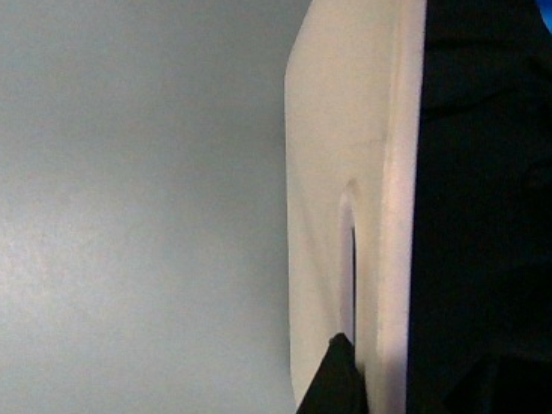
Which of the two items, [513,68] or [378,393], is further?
[513,68]

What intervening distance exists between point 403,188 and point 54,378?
0.265 m

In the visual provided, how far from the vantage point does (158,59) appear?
282mm

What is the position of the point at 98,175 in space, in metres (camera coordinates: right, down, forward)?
(-0.083, -0.014, 0.285)

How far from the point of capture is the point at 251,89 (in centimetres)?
28.6

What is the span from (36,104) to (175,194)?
0.244ft

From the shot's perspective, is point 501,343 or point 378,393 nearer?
point 378,393

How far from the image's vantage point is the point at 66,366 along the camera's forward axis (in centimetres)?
29.1

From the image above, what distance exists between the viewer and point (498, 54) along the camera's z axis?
0.825ft

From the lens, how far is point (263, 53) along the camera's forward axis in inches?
11.20

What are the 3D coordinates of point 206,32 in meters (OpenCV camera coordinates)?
(-0.032, -0.080, 0.282)

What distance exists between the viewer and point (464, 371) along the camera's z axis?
0.257 m

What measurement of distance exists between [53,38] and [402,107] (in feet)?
0.796

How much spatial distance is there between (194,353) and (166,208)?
0.073 m

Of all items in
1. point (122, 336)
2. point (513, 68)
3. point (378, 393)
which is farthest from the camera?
point (122, 336)

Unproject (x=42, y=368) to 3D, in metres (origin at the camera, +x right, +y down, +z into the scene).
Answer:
(-0.113, 0.078, 0.291)

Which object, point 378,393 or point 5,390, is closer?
point 378,393

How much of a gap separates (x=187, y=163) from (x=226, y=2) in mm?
76

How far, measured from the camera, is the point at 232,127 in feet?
0.941

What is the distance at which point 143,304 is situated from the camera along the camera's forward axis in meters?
0.291

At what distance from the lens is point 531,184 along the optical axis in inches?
10.14

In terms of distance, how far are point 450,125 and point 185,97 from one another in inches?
4.75

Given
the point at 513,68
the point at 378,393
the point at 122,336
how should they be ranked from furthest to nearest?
1. the point at 122,336
2. the point at 513,68
3. the point at 378,393
